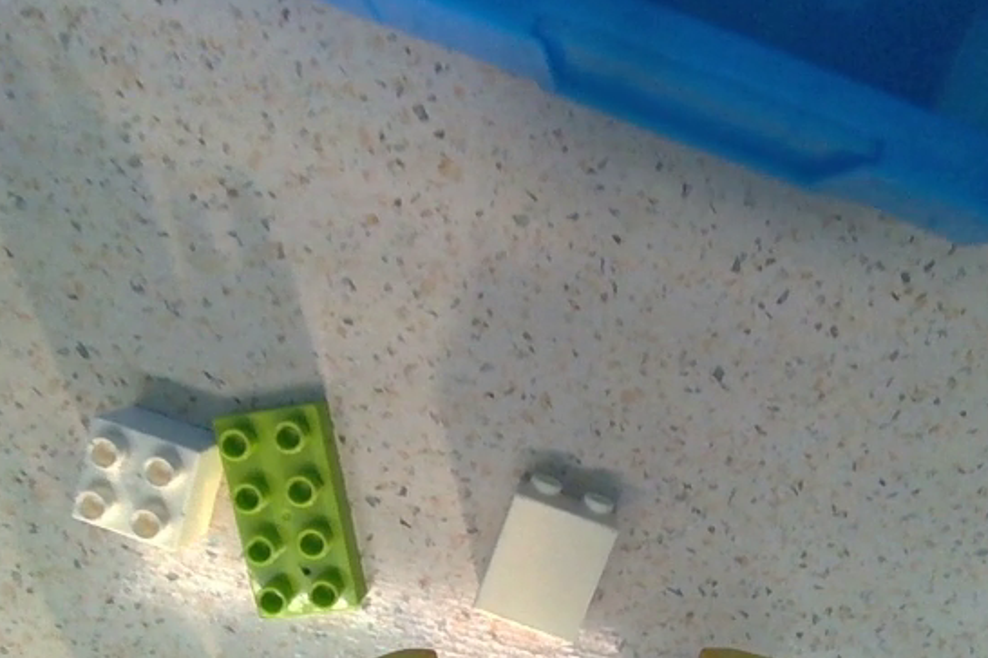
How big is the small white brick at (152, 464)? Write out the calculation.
True size ≈ 3.6 cm
Edges: (134, 537), (165, 416)
Apparent size = √((165 − 134)² + (537 − 416)²) = 125 px
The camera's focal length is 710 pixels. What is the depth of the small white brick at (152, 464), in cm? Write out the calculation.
Distance = focal length × true size ÷ apparent size = 710 × 3.6 ÷ 125 = 20.4 cm
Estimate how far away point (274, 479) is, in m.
0.206
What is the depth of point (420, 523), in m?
0.218
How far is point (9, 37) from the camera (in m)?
0.195
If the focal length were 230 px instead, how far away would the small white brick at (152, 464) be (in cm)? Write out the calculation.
Distance = focal length × true size ÷ apparent size = 230 × 3.6 ÷ 125 = 6.6 cm
